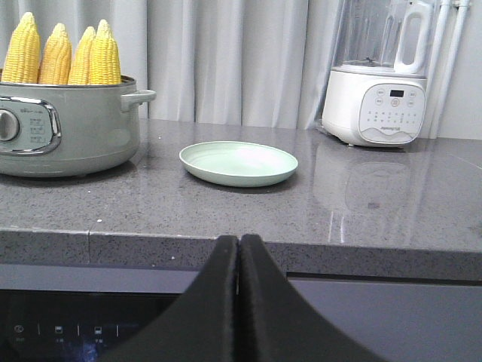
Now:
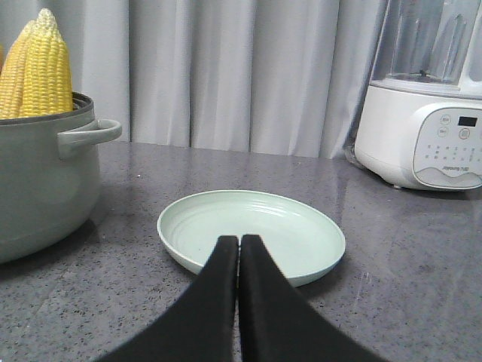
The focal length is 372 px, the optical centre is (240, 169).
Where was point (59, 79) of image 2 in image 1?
[114, 65]
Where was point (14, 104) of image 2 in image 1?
[84, 82]
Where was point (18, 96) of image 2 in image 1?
[86, 76]
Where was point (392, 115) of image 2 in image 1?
[345, 91]
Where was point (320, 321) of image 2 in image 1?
on the gripper
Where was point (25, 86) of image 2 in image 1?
[93, 69]
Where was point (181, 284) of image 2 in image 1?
[196, 186]
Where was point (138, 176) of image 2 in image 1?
[159, 138]
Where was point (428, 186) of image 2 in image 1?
[371, 142]
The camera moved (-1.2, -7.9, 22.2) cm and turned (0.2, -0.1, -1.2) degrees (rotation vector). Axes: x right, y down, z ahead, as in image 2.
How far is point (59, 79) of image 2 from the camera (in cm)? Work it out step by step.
Same point in image 1: (114, 65)
Lens distortion: small
Without the rotation = (114, 65) rotated by (-0.2, 0.1, 1.2) degrees = (117, 64)
Parallax in x = 117 - 59 = 58 px
Pixels from centre = 117 - 240 = -123 px
Depth = (focal length * move right - pixels from centre * move ahead) / parallax = (372 * (-1.2) - (-123) * 22.2) / 58 = (-446.4 - (-2730.6)) / 58 = 2284.2 / 58 = 39.4 cm
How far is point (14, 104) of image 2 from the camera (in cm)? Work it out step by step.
Same point in image 1: (84, 82)
Lens distortion: small
Without the rotation = (84, 82) rotated by (-0.2, 0.1, 1.2) degrees = (87, 80)
Parallax in x = 87 - 14 = 73 px
Pixels from centre = 87 - 240 = -153 px
Depth = (focal length * move right - pixels from centre * move ahead) / parallax = (372 * (-1.2) - (-153) * 22.2) / 73 = (-446.4 - (-3396.6)) / 73 = 2950.2 / 73 = 40.4 cm
